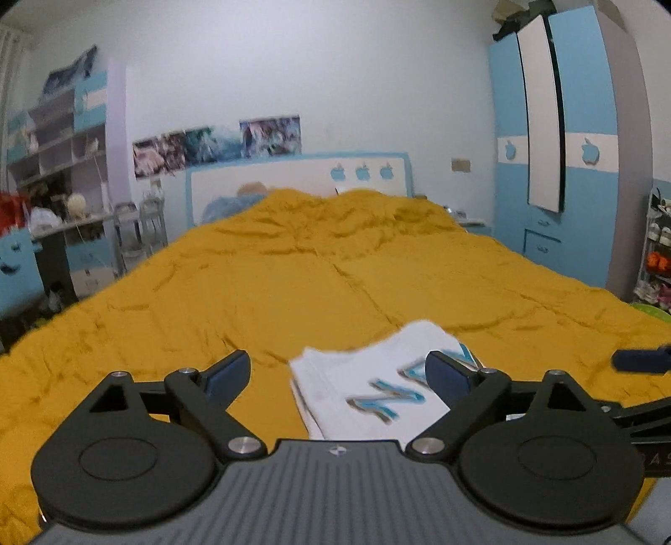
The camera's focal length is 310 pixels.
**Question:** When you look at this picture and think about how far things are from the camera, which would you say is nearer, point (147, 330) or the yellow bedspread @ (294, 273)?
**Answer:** Point (147, 330).

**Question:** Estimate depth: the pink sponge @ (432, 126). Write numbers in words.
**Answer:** No pink sponge visible.

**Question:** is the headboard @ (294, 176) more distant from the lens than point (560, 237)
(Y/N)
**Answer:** Y.

